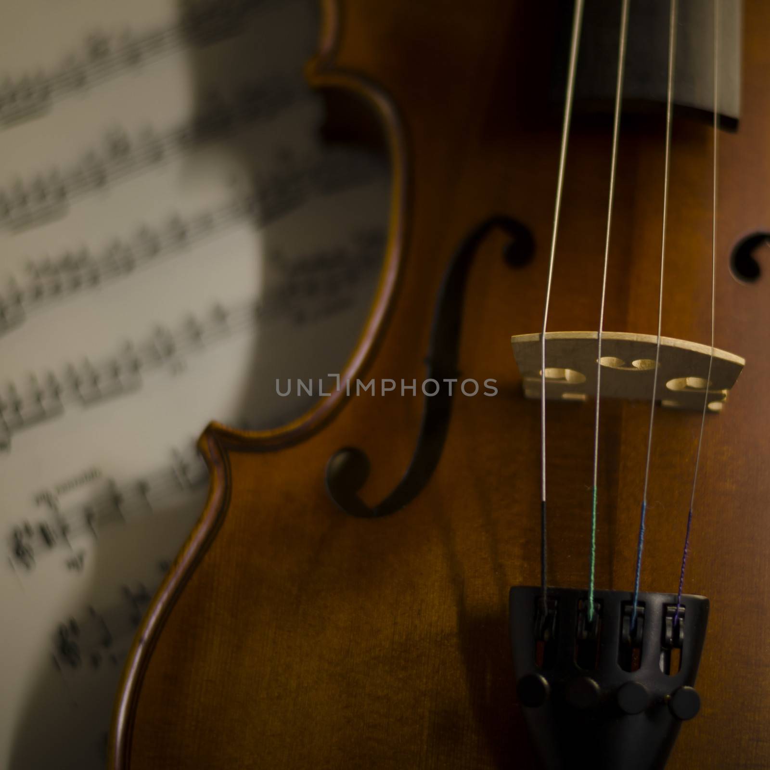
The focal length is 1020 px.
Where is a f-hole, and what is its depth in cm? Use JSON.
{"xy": [439, 370], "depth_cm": 21.8}
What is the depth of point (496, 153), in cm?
23.7
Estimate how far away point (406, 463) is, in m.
0.21
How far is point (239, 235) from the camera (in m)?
0.28
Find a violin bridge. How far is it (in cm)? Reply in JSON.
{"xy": [626, 368], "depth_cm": 19.9}
